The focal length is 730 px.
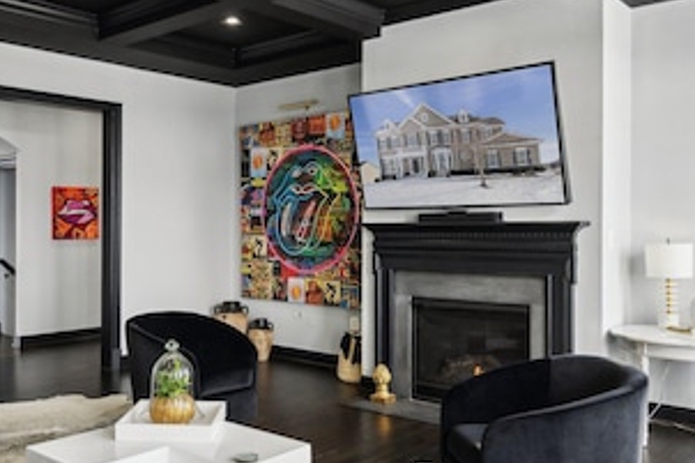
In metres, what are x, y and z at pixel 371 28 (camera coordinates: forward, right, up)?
(5.72, 0.16, 1.55)

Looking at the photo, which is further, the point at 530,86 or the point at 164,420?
the point at 530,86

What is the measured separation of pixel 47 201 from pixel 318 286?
135 inches

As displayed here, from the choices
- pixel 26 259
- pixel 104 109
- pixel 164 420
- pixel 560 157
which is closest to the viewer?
pixel 164 420

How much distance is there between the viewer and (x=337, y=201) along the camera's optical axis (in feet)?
22.1

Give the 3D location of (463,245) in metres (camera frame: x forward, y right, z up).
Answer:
(5.35, 0.79, -0.10)

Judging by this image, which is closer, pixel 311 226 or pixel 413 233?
pixel 413 233

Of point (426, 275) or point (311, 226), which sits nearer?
point (426, 275)

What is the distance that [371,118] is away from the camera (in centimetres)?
575

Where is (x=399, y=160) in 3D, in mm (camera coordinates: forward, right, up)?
(5675, 365, 539)

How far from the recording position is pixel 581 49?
195 inches

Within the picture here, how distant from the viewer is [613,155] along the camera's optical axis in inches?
198

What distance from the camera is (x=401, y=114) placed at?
5.59 metres

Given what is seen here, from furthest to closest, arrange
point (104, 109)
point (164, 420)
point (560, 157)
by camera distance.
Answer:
point (104, 109) → point (560, 157) → point (164, 420)

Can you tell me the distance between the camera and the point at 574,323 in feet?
16.3

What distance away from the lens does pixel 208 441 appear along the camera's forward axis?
121 inches

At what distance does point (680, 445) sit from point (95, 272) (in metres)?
6.33

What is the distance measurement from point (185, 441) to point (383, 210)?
3160 millimetres

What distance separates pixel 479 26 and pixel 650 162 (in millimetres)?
1466

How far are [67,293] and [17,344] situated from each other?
2.86 feet

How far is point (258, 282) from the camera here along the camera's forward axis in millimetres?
7434

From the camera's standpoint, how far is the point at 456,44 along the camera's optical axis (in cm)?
543

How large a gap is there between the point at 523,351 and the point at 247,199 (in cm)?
336
